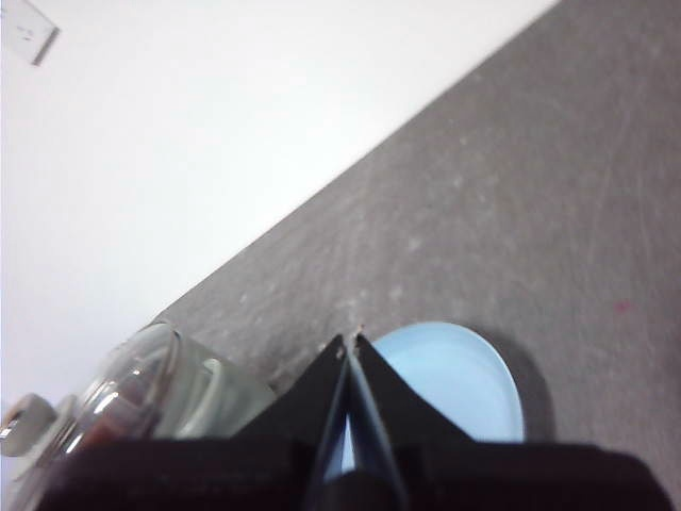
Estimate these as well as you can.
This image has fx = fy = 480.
Operator: Would you say the spot at [77, 211] lies more than 200 centimetres from where the camera is? Answer yes or no.
Robot: No
Operator: Would you say the spot at [42, 145] lies more than 60 centimetres from where the camera is? Answer yes or no.
Robot: Yes
Operator: Would you say the spot at [637, 468] lies more than 8 centimetres from where the camera is? Answer yes or no.
Robot: No
Operator: Would you say the spot at [35, 326] lies more than 90 centimetres from where the camera is? Answer yes or no.
Robot: Yes
Operator: Would you say the spot at [549, 283] lies more than 50 centimetres from where the camera is? Answer yes or no.
Robot: No
Operator: Would you say the spot at [554, 391] lies more than 50 centimetres from where the camera is? Answer yes or no.
Robot: No
Operator: What's the z-distance of the spot at [204, 429] from the camera (centimeters)?
Robot: 32.2
Operator: Now find how far the spot at [35, 326] is from the spot at [77, 211]. [centimeters]
Robot: 41.3
